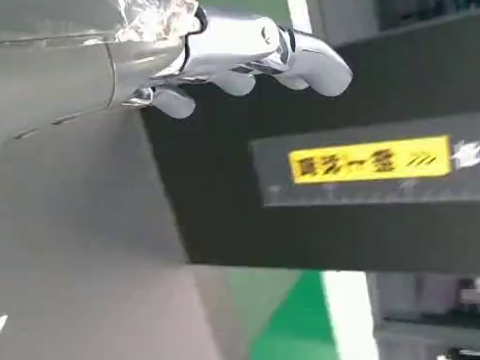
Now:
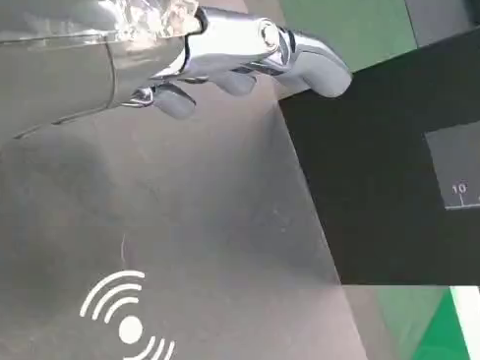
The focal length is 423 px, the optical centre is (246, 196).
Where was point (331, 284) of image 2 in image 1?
[181, 264]
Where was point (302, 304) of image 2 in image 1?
[147, 281]
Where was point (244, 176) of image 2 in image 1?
[93, 167]
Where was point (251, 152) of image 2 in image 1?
[102, 145]
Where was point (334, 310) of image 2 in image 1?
[181, 286]
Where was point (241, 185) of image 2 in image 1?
[89, 175]
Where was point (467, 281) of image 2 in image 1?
[281, 265]
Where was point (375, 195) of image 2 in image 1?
[213, 189]
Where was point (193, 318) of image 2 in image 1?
[29, 294]
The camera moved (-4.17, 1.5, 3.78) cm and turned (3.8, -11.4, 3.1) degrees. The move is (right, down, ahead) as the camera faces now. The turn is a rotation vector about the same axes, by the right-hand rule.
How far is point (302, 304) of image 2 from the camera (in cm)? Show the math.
In image 1: (147, 281)
Lens distortion: small
Corrected for the turn = (147, 281) rotated by (-3.8, 11.4, -3.1) degrees = (237, 311)
Disparity in x = 237 − 302 = -65 px
Pixels from centre = 237 − 246 = -9 px
Depth = (focal length × move right − pixels from centre × move ahead) ÷ disparity = (423 × (-4.17) − (-9) × 3.78) ÷ (-65) = (-1763.91 − (-34.02)) ÷ (-65) = -1729.89 ÷ (-65) = 26.6 cm
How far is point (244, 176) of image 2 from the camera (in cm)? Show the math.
In image 1: (93, 167)
Lens distortion: small
Corrected for the turn = (93, 167) rotated by (-3.8, 11.4, -3.1) degrees = (183, 202)
Disparity in x = 183 − 244 = -61 px
Pixels from centre = 183 − 246 = -63 px
Depth = (focal length × move right − pixels from centre × move ahead) ÷ disparity = (423 × (-4.17) − (-63) × 3.78) ÷ (-61) = (-1763.91 − (-238.14)) ÷ (-61) = -1525.77 ÷ (-61) = 25.0 cm
